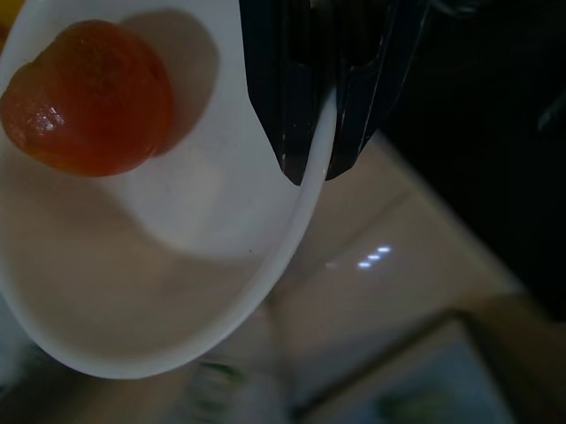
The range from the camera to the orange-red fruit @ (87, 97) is 112 millimetres.
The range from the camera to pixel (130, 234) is 154 millimetres.
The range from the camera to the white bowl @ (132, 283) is 136 millimetres.
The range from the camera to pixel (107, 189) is 158 millimetres.
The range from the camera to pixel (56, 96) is 110 millimetres.
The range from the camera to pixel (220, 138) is 135 millimetres.
